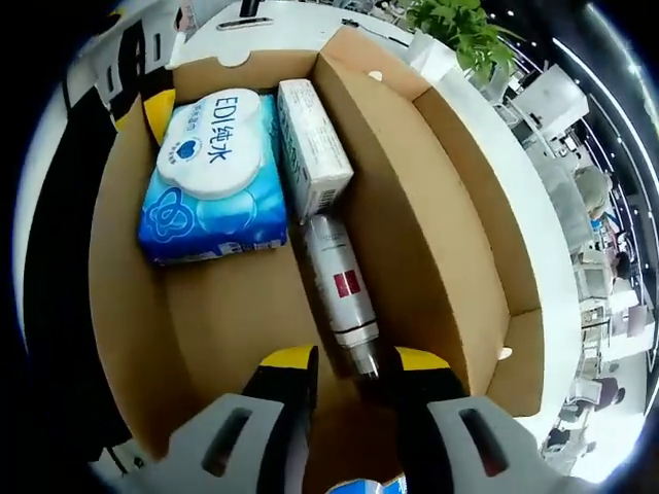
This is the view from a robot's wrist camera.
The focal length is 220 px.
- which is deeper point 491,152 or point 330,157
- point 491,152
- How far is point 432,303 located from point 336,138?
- 4.5 in
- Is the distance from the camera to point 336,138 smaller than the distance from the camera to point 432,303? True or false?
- false
